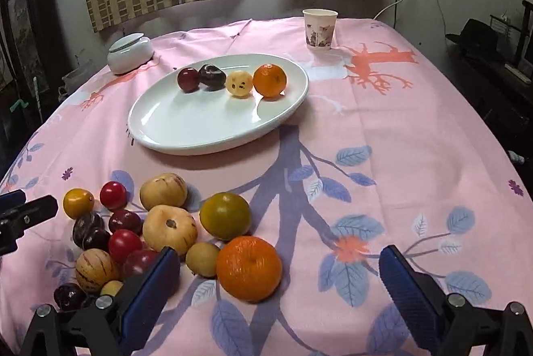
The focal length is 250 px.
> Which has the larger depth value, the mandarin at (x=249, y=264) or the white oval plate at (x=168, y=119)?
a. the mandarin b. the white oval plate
b.
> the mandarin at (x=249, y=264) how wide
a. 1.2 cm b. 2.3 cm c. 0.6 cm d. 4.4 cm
d.
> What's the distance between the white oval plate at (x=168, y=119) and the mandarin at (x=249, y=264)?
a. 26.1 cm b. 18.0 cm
a.
